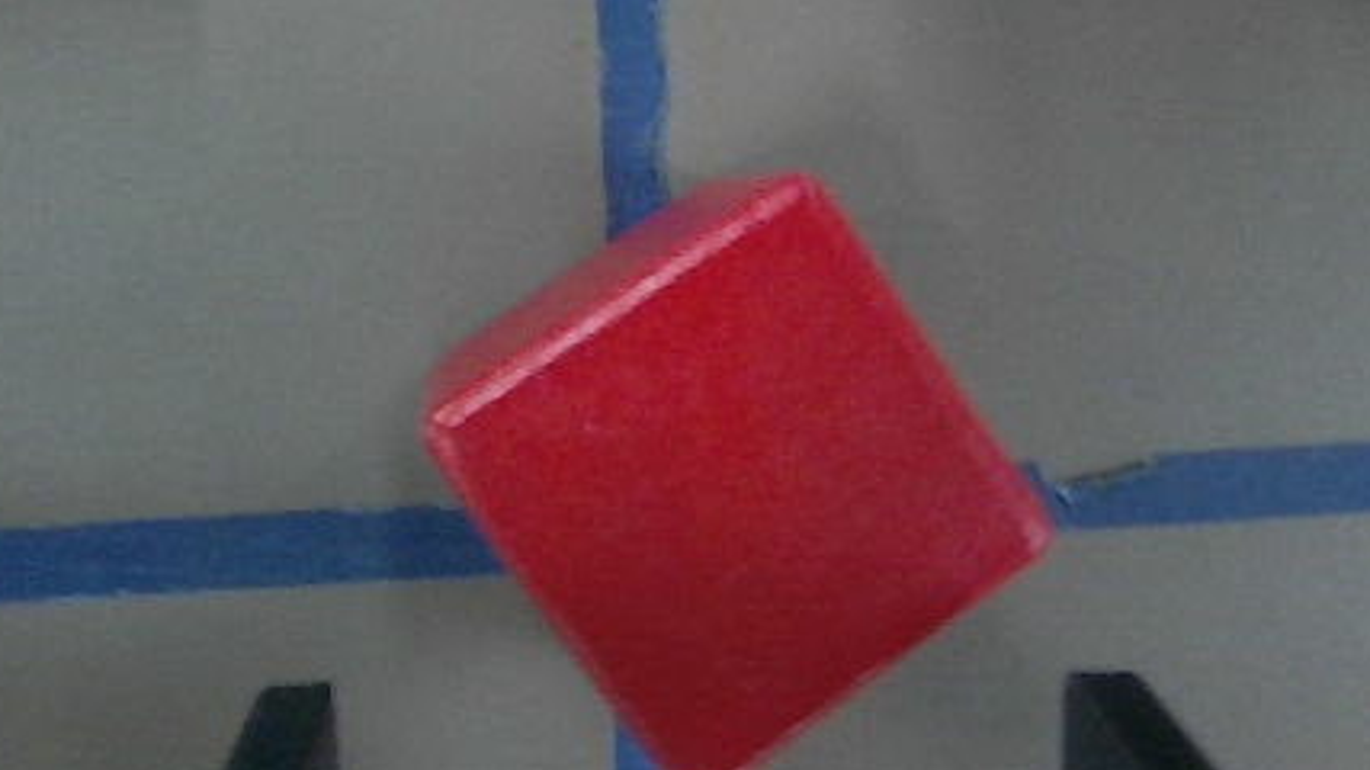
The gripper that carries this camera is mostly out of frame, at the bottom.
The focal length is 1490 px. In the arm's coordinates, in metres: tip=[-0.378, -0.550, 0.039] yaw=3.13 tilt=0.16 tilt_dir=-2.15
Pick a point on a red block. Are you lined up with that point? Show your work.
Red block: at (736, 476)
Going straight down, the gripper lands at: (692, 738)
Error right in the image ≈ 0.005 m
Error up in the image ≈ 0.029 m
Image right, in the arm's axes = (cos(yaw), sin(yaw)) = (cos(3.13), sin(3.13)) = (-1.000, 0.012)
Image up, in the arm's axes = (-sin(yaw), cos(yaw)) = (-0.012, -1.000)
Move = error right · image right + error up · image up = 0.005 · (-1.000, 0.012) + 0.029 · (-0.012, -1.000) = (-0.005, -0.029) m
Target = tip + move = (-0.378, -0.550) + (-0.005, -0.029) = (-0.383, -0.579) m
Distance to move = √((-0.005)² + (-0.029)²) = 0.029 m
Lined up (within 0.02 m)? 0.029 ≥ 0.02, so no
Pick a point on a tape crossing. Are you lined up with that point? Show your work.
Tape crossing: at (415, 543)
Going straight down, the gripper lands at: (692, 738)
Error right in the image ≈ -0.030 m
Error up in the image ≈ 0.014 m
Image right, in the arm's axes = (cos(yaw), sin(yaw)) = (cos(3.13), sin(3.13)) = (-1.000, 0.012)
Image up, in the arm's axes = (-sin(yaw), cos(yaw)) = (-0.012, -1.000)
Move = error right · image right + error up · image up = -0.030 · (-1.000, 0.012) + 0.014 · (-0.012, -1.000) = (0.030, -0.014) m
Target = tip + move = (-0.378, -0.550) + (0.030, -0.014) = (-0.348, -0.564) m
Distance to move = √(0.030² + (-0.014)²) = 0.033 m
Lined up (within 0.02 m)? 0.033 ≥ 0.02, so no
